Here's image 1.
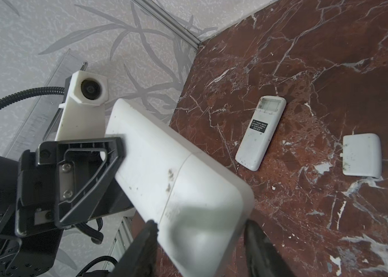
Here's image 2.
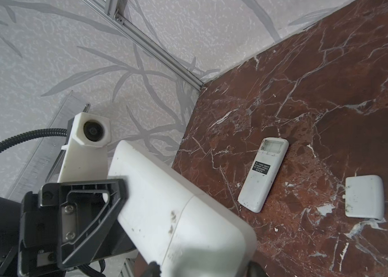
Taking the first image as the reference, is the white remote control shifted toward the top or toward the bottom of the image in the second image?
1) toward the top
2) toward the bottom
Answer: 2)
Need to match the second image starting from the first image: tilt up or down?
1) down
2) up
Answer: 2)
